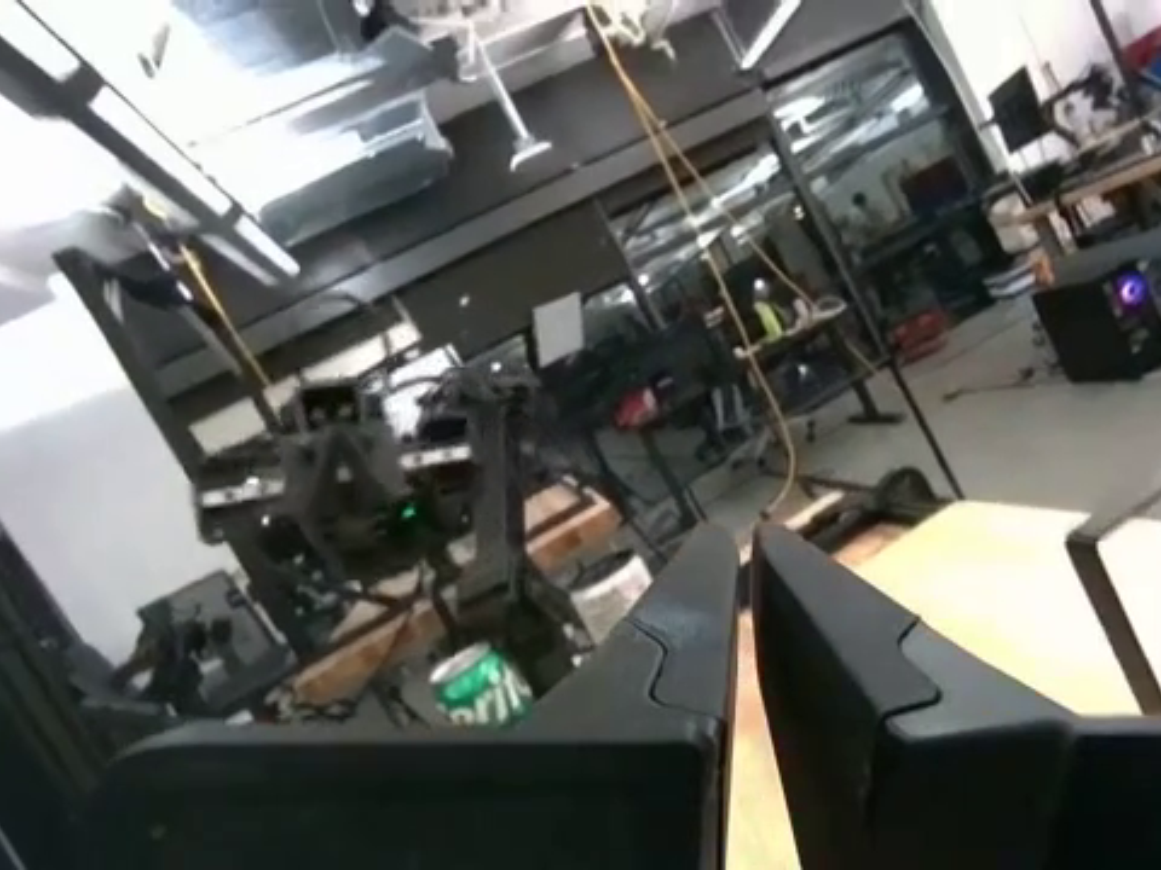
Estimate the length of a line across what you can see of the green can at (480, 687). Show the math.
True size ≈ 6.8 cm
Opposite edges: (443, 712), (514, 665)
Size in the image = sqrt((514 - 443)^2 + (712 - 665)^2) = 85 px
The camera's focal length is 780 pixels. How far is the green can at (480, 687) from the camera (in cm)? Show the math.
Distance = focal length * true size / size in the image = 780 * 6.8 / 85 = 62.4 cm
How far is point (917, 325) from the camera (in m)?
4.079
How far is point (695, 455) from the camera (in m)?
3.857
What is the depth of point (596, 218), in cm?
400.5
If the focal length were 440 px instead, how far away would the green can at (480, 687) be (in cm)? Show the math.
Distance = focal length * true size / size in the image = 440 * 6.8 / 85 = 35.2 cm
